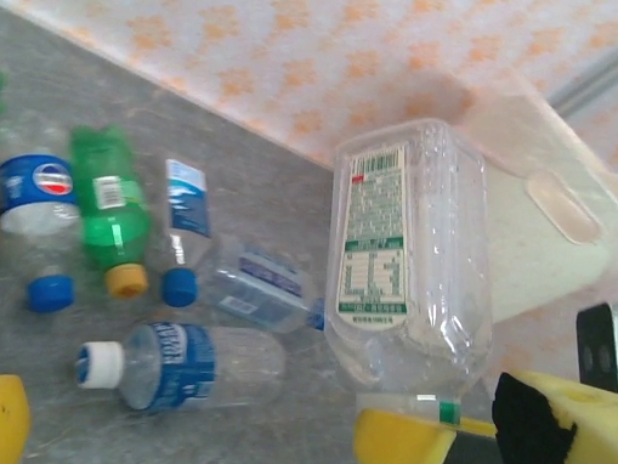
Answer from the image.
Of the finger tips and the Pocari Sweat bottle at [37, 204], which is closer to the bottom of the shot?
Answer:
the finger tips
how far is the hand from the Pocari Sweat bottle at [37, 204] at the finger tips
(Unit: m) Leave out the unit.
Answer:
0.298
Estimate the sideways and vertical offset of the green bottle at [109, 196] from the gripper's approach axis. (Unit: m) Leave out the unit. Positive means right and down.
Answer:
-0.119, 0.077
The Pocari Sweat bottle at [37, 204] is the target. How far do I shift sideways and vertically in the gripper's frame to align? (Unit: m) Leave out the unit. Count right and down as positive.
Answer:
-0.159, 0.067
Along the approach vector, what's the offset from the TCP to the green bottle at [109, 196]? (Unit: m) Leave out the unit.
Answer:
0.283
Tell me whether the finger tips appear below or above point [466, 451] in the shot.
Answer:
above
